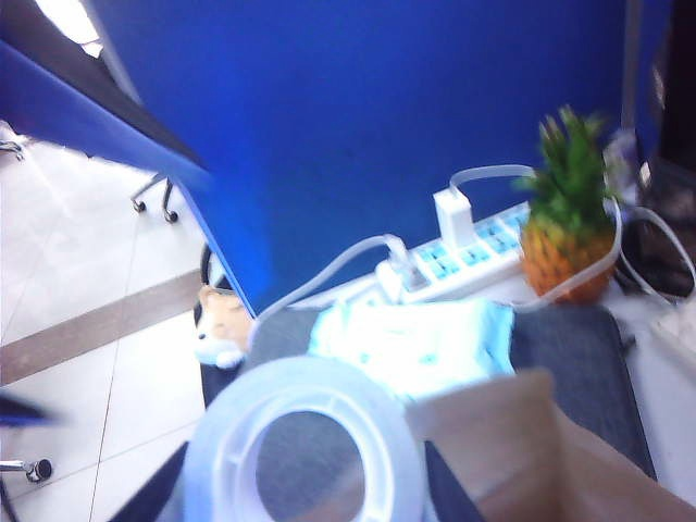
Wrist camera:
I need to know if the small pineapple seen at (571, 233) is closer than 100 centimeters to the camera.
yes

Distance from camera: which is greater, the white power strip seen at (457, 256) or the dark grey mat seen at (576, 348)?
the white power strip

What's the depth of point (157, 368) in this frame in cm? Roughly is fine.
~192 centimeters

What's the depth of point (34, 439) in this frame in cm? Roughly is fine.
~179 centimeters

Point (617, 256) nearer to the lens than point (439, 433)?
no

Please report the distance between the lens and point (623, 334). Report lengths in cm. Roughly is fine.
~52 centimeters

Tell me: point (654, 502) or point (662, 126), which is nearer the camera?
point (654, 502)

